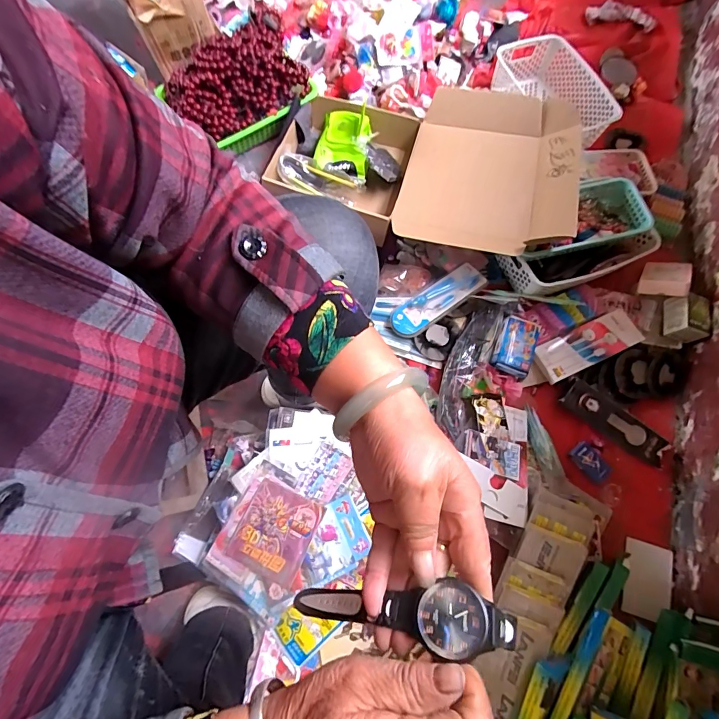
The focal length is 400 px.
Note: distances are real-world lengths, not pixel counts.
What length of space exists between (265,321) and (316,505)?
17.25 inches

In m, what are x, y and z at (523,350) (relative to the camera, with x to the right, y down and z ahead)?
(0.305, -0.016, 0.749)

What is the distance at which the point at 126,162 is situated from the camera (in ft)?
0.71

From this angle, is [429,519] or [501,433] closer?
[429,519]

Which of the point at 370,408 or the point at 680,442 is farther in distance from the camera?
the point at 680,442

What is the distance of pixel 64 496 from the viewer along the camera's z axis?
0.21 meters

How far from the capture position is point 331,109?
95.7 cm

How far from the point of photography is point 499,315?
0.76 meters

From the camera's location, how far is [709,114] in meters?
0.92

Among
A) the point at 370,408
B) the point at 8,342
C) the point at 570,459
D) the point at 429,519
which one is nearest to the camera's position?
the point at 8,342

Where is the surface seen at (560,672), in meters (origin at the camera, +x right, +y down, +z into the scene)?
(0.284, 0.441, 0.567)

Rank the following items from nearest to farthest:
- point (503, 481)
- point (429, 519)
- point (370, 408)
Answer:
point (429, 519) < point (370, 408) < point (503, 481)

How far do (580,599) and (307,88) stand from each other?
1.14m

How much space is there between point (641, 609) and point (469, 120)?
100.6cm

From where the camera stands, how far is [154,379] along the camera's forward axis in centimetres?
25.8

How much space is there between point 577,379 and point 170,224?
74.7 cm

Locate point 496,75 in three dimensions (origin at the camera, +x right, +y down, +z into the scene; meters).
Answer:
(0.339, -0.704, 0.995)

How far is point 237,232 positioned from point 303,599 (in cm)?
26.4

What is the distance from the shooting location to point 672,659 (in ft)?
1.84

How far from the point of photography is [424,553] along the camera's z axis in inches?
8.93

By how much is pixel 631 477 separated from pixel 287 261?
0.78 metres

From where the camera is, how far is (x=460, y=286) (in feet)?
2.65

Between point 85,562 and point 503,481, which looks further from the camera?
point 503,481
